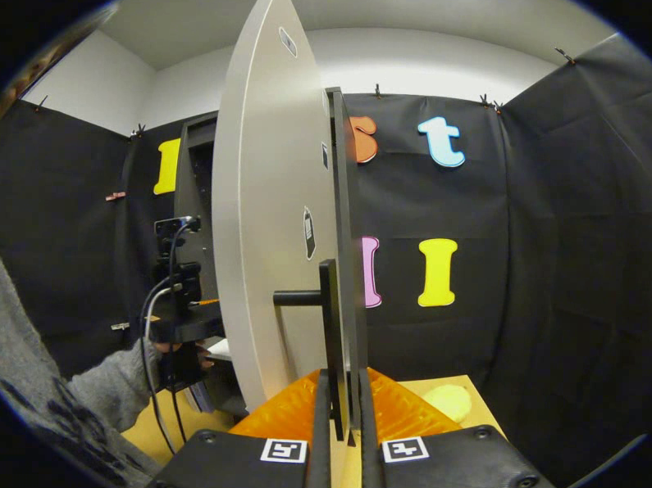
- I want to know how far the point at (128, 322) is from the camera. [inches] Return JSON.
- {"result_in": 38.0}
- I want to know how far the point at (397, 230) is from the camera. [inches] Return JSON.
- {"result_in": 37.4}
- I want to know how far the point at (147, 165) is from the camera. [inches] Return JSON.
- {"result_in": 41.3}
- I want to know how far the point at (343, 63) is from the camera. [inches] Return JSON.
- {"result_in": 44.7}
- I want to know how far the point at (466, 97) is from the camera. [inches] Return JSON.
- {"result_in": 38.5}
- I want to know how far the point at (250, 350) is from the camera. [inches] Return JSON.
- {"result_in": 4.5}
